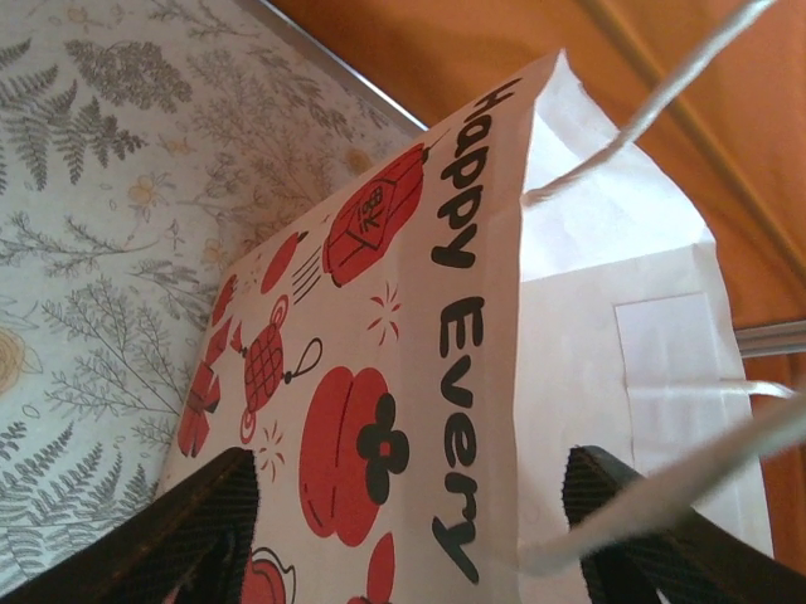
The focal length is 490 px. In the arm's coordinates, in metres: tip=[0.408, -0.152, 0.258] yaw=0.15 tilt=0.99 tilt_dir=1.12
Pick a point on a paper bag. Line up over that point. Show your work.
Paper bag: pixel (412, 352)
Going straight down, the gripper lands at: (125, 457)
Offset right in the picture ~ 0.022 m
Offset up in the picture ~ 0.030 m
Picture right, in the arm's axes = (cos(yaw), sin(yaw)) = (cos(0.15), sin(0.15)) = (0.989, 0.149)
Picture up, in the arm's axes = (-sin(yaw), cos(yaw)) = (-0.149, 0.989)
Move = offset right * picture right + offset up * picture up = 0.022 * (0.989, 0.149) + 0.030 * (-0.149, 0.989) = (0.017, 0.033) m
Target = tip + move = (0.408, -0.152) + (0.017, 0.033) = (0.425, -0.119) m
Distance to move = sqrt(0.017**2 + 0.033**2) = 0.037 m
Lined up before moving (within 0.02 m)? 0.037 >= 0.02, so no
